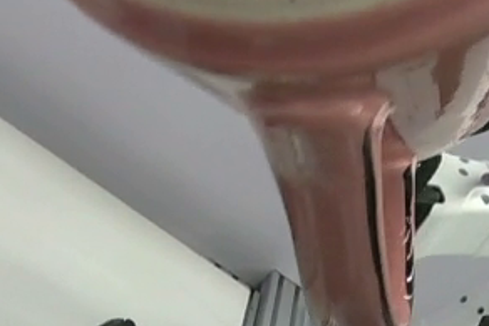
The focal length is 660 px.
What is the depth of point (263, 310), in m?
0.87
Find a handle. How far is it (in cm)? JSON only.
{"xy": [342, 164], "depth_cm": 9.2}
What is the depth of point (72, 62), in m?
0.78
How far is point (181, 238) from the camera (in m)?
0.91
